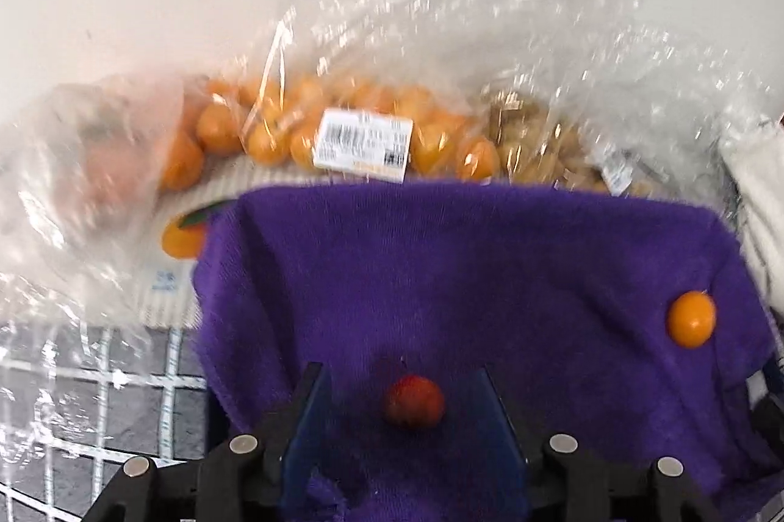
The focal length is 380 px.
Loading items starting from the right side of the image, is the small red fruit located at column 413, row 401 loaded before or after the orange kumquat?
Answer: after
Gust hitting the orange kumquat on its centre-facing side: would it move right or left in the photo?
Answer: right
If objects in the photo were listed from top to bottom, which of the small red fruit located at column 413, row 401 or the orange kumquat would come later?
Answer: the small red fruit
Which of the orange kumquat or the small red fruit located at column 413, row 401 would a wiper moving downward from the image's top border reach sooner?
Answer: the orange kumquat
